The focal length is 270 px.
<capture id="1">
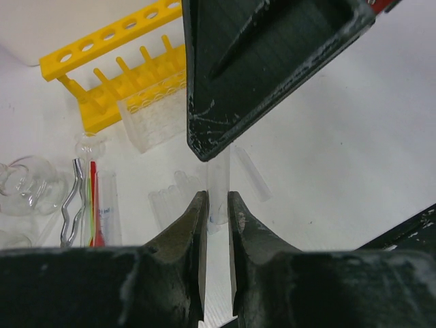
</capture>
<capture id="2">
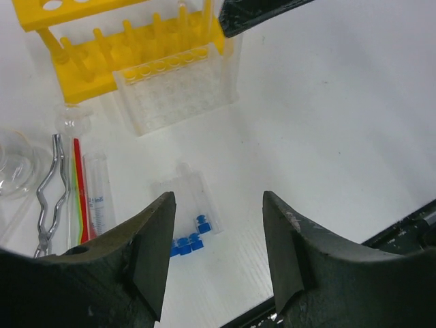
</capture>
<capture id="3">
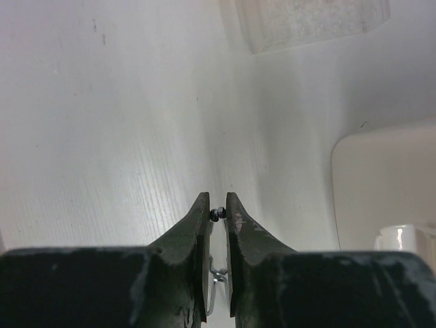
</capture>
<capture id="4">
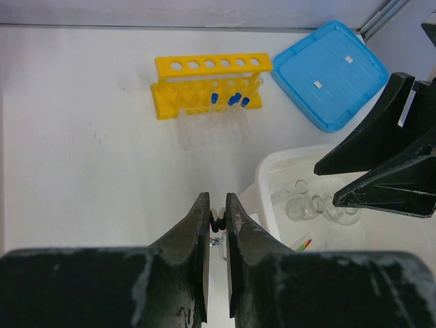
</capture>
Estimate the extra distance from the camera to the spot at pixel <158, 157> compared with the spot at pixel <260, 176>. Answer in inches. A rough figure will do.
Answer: 6
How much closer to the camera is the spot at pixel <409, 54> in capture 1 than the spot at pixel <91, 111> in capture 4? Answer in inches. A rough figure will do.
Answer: 5
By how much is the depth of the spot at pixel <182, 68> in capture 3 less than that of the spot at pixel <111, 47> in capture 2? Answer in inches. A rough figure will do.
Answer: 3
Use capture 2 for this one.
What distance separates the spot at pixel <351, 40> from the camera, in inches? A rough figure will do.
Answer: 16
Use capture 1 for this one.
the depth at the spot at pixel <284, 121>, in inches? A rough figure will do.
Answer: 14
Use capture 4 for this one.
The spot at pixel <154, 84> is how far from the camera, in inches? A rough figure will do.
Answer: 21
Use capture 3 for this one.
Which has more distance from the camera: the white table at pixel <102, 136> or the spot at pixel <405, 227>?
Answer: white table at pixel <102, 136>
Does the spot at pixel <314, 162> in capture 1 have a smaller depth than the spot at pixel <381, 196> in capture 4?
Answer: No.
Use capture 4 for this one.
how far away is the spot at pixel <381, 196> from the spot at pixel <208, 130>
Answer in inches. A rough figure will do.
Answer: 14
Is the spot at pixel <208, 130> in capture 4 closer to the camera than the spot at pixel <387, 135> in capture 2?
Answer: No.
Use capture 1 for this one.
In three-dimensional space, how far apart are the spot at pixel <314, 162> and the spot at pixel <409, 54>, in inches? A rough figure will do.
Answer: 8
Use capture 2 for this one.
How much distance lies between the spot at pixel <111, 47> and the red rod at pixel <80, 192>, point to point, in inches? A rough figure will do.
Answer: 8
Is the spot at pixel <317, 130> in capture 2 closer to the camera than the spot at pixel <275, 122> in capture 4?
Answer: Yes.
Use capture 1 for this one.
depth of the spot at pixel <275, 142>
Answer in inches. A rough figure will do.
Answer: 13
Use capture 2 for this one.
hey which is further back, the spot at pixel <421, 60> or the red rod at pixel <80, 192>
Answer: spot at pixel <421, 60>
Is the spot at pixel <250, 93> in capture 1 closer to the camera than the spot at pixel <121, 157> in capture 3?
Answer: Yes.
